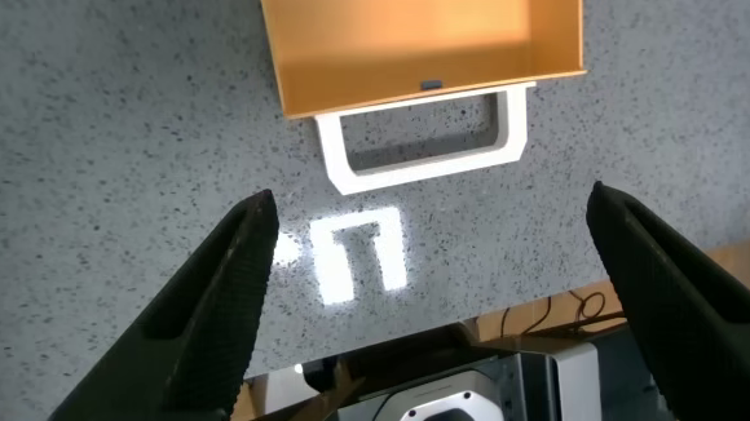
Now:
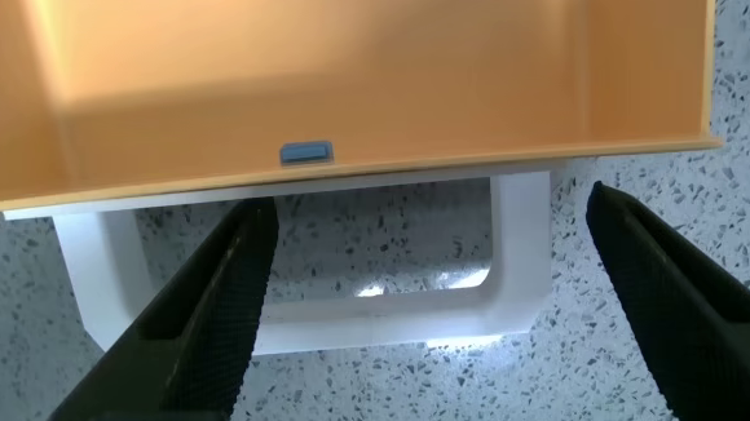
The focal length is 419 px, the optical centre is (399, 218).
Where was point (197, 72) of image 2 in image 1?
out of view
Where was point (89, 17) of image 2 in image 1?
out of view
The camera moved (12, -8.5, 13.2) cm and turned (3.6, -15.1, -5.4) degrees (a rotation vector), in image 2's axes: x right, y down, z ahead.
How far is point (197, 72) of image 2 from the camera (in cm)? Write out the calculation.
Same point in image 1: out of view, so can't triangulate
Depth ~ 14.4 cm
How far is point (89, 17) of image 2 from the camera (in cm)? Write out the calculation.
Same point in image 1: out of view, so can't triangulate
Depth ~ 14.2 cm
